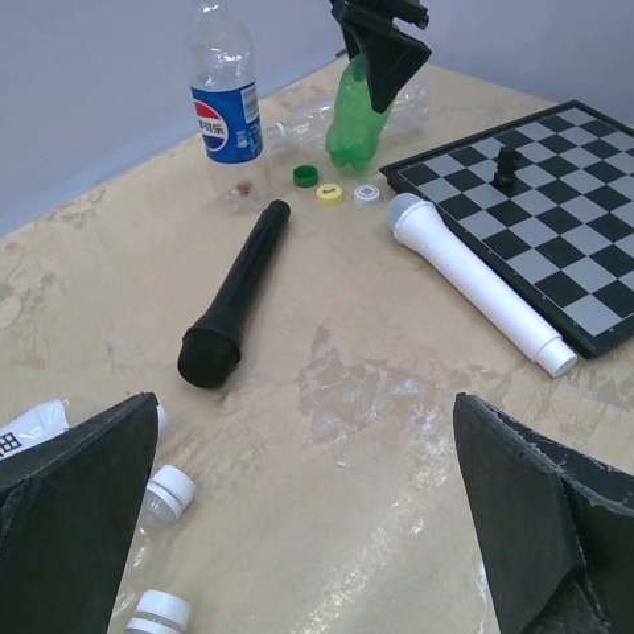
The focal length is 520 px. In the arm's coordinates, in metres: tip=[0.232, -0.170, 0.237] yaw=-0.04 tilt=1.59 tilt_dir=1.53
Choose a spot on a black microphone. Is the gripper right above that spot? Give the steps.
Black microphone: pixel (210, 355)
Where the gripper would land: (335, 610)
Gap right in the image ≈ -0.093 m
Gap up in the image ≈ 0.168 m
Image right, in the arm's axes = (cos(yaw), sin(yaw)) = (cos(-0.04), sin(-0.04)) = (0.999, -0.040)
Image up, in the arm's axes = (-sin(yaw), cos(yaw)) = (0.040, 0.999)
Move = gap right × image right + gap up × image up = -0.093 × (0.999, -0.040) + 0.168 × (0.040, 0.999) = (-0.086, 0.172) m
Target = tip + move = (0.232, -0.170) + (-0.086, 0.172) = (0.146, 0.002) m
Length of the move = √((-0.086)² + 0.172²) = 0.192 m
Lined up (within 0.02 m)? 0.192 ≥ 0.02, so no
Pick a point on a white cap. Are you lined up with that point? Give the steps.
White cap: pixel (169, 485)
Where the gripper would land: (335, 610)
Gap right in the image ≈ -0.106 m
Gap up in the image ≈ 0.067 m
Image right, in the arm's axes = (cos(yaw), sin(yaw)) = (cos(-0.04), sin(-0.04)) = (0.999, -0.040)
Image up, in the arm's axes = (-sin(yaw), cos(yaw)) = (0.040, 0.999)
Move = gap right × image right + gap up × image up = -0.106 × (0.999, -0.040) + 0.067 × (0.040, 0.999) = (-0.103, 0.071) m
Target = tip + move = (0.232, -0.170) + (-0.103, 0.071) = (0.129, -0.099) m
Length of the move = √((-0.103)² + 0.071²) = 0.125 m
Lined up (within 0.02 m)? 0.125 ≥ 0.02, so no
